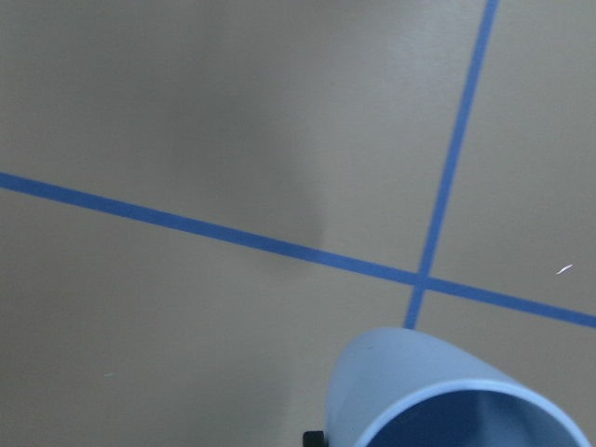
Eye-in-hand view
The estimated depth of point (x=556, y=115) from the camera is 35.0 cm.
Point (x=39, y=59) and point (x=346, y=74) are 21.2 cm apart.
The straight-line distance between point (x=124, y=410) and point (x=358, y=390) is 21.1 cm.
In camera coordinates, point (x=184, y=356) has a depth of 31.4 cm.
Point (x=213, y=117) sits 30.8 cm from the camera.
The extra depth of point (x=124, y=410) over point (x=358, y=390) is 13.5 cm.
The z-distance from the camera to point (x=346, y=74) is 32.1 cm.
